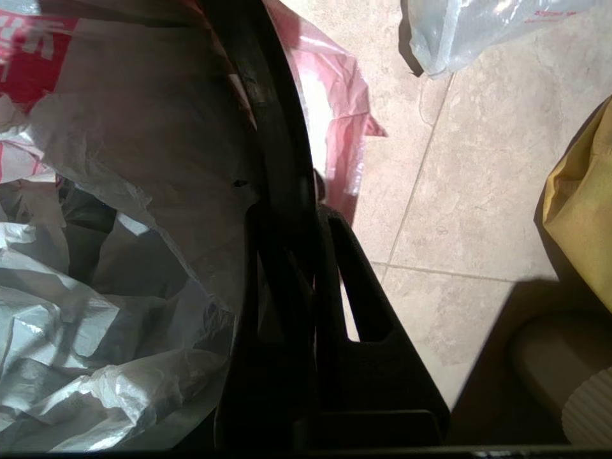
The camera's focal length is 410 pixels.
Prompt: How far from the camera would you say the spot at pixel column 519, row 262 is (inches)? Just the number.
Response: 20

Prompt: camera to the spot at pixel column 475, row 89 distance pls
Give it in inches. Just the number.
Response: 16

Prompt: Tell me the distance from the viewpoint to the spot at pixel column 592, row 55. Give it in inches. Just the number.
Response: 17

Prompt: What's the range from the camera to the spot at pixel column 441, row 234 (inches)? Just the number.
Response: 19

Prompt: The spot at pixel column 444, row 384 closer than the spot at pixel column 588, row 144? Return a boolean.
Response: False

